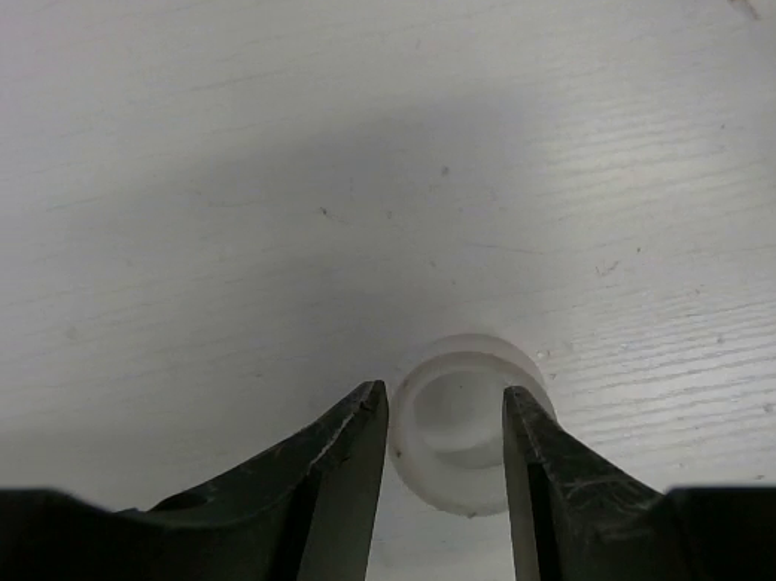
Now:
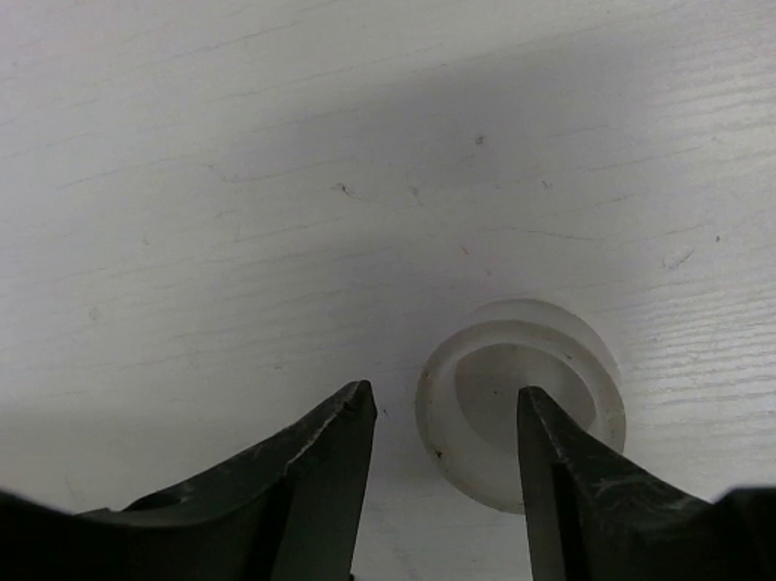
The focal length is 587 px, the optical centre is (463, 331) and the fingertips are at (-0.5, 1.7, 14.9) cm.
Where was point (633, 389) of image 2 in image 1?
[579, 376]
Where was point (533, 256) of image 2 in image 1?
[492, 268]
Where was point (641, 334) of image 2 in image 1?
[582, 329]
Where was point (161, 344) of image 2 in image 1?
[142, 359]
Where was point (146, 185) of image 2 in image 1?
[132, 210]
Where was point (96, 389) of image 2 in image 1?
[71, 406]
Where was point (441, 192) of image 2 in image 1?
[413, 215]
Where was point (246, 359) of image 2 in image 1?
[228, 370]
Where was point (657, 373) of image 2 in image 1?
[596, 361]
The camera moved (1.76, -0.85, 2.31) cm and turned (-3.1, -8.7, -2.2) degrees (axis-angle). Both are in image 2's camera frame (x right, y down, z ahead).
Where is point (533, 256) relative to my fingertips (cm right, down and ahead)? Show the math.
Match in image 1: (492, 268)
Lens distortion: small
With the camera's turn undone = (492, 268) rotated by (3.1, 8.7, 2.2) degrees = (586, 237)
Disparity in x = 586 - 533 = 53 px
Pixels from centre = 586 - 463 = 123 px
Depth = (focal length * move right - pixels from centre * move ahead) / disparity = (587 * 1.76 - 123 * 2.31) / 53 = (1033.12 - 284.13) / 53 = 748.99 / 53 = 14.1 cm
Right of the camera = (x - centre x) * depth / focal length = (533 - 463) * 14.1 / 587 = 1.7 cm
Down from the camera = (y - centre y) * depth / focal length = (256 - 331) * 14.1 / 587 = -1.8 cm
From the fingertips = (right, down, depth) - fingertips = (1.7, -1.8, 14.1) - (-0.5, 1.7, 14.9) = (2.2, -3.5, -0.8) cm
Between the fingers? no
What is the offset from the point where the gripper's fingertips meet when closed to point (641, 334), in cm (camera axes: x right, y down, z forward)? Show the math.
Match in image 1: (582, 329)
Lens distortion: small
With the camera's turn undone = (582, 329) rotated by (3.1, 8.7, 2.2) degrees = (679, 303)
Disparity in x = 679 - 641 = 38 px
Pixels from centre = 679 - 463 = 216 px
Depth = (focal length * move right - pixels from centre * move ahead) / disparity = (587 * 1.76 - 216 * 2.31) / 38 = (1033.12 - 498.96) / 38 = 534.16 / 38 = 14.1 cm
Right of the camera = (x - centre x) * depth / focal length = (641 - 463) * 14.1 / 587 = 4.3 cm
Down from the camera = (y - centre y) * depth / focal length = (334 - 331) * 14.1 / 587 = 0.1 cm
From the fingertips = (right, down, depth) - fingertips = (4.3, 0.1, 14.1) - (-0.5, 1.7, 14.9) = (4.8, -1.6, -0.8) cm
Between the fingers? maybe
